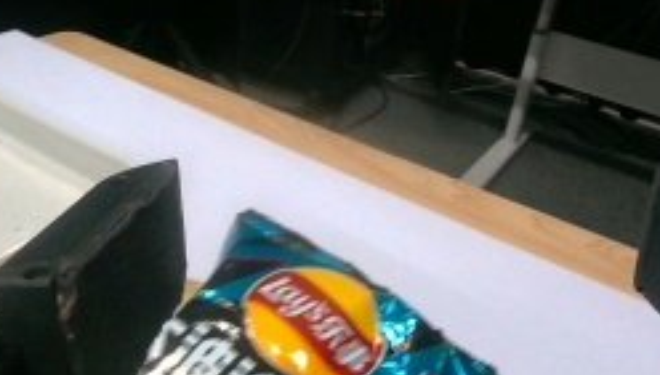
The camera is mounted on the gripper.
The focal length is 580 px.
Determine whether point (x=517, y=30) is positioned at a distance of less than 80 cm from the camera. Reply YES or NO.
=> NO.
Determine whether point (x=49, y=344) is positioned at a distance of less than 8 cm from the camera. Reply YES or NO.
=> YES.
Determine whether point (x=570, y=43) is positioned at a distance of less than 300 cm from the camera. Reply YES or NO.
=> YES.
Determine whether point (x=299, y=253) is positioned at a distance of less than 10 cm from the camera. Reply YES or NO.
=> NO.
